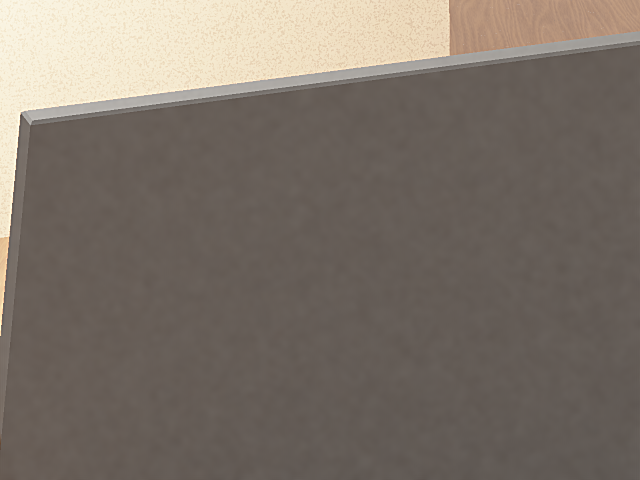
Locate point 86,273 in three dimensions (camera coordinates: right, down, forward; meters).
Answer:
(-0.074, 0.011, 0.855)

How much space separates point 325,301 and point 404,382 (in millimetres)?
56

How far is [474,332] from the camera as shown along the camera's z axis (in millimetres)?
952

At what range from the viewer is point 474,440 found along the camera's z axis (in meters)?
0.983

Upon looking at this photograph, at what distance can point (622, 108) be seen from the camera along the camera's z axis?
92.6 cm

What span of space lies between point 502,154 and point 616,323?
0.105 meters

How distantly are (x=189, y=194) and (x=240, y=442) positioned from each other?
111 millimetres

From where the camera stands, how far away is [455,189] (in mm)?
910

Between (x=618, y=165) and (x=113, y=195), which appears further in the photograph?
(x=618, y=165)

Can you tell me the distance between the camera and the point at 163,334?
884 millimetres

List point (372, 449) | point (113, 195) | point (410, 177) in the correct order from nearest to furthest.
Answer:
point (113, 195) < point (410, 177) < point (372, 449)

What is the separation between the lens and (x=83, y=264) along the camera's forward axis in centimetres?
85.2

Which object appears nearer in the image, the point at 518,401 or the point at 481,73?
the point at 481,73

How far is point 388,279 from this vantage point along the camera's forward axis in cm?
91.8

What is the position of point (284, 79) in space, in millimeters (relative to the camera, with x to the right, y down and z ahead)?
(-11, -51, 857)

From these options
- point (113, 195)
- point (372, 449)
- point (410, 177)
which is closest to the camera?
point (113, 195)

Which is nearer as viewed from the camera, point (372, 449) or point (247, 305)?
point (247, 305)

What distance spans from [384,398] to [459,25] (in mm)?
1136

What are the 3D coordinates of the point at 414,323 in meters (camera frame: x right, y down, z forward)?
(0.033, 0.029, 0.936)

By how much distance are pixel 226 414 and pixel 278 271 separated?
0.058 meters

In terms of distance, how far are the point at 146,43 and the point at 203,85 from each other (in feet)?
0.141

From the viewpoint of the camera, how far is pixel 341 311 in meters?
0.916

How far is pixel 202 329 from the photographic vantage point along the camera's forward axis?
89.1 cm
